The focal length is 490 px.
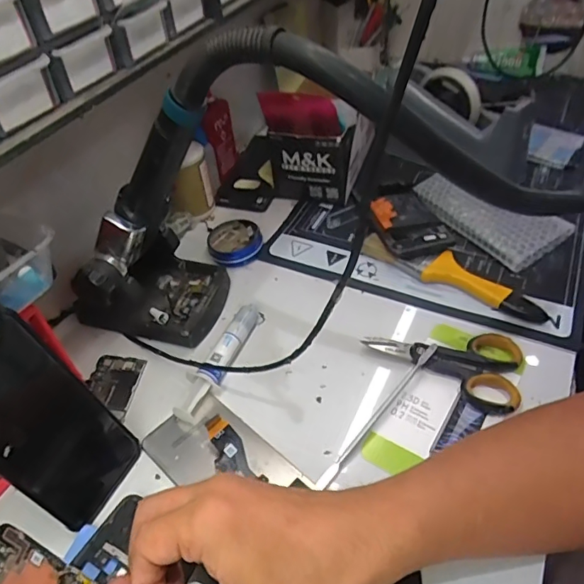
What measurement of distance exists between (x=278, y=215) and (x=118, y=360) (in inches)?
10.83

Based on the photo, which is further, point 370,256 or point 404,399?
point 370,256

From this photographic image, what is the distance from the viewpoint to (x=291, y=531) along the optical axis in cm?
24.6

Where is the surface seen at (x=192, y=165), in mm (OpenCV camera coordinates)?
(-118, -150, 586)

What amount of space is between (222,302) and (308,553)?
1.008 ft

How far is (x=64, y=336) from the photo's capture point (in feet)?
1.674

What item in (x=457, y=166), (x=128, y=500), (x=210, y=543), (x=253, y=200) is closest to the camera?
(x=210, y=543)

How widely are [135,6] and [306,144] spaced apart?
26.9cm

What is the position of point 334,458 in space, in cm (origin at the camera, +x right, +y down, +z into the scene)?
(3.5, 13.5, 39.7)

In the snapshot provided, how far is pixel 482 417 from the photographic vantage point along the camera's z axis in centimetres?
41.2

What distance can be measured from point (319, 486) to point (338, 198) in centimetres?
36.3

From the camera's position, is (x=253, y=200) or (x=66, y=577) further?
(x=253, y=200)

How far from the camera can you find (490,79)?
947 mm

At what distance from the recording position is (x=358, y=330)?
550 mm

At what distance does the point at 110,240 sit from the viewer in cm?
43.5

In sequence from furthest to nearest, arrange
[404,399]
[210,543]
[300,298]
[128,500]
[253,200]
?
[253,200] > [300,298] > [404,399] > [128,500] > [210,543]

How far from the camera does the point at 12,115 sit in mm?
299

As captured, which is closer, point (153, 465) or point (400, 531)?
point (400, 531)

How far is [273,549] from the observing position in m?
0.238

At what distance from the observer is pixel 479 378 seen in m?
0.428

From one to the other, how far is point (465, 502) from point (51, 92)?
14.01 inches

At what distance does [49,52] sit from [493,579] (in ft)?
1.473

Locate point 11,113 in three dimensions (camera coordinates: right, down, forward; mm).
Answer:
(-170, -108, 298)
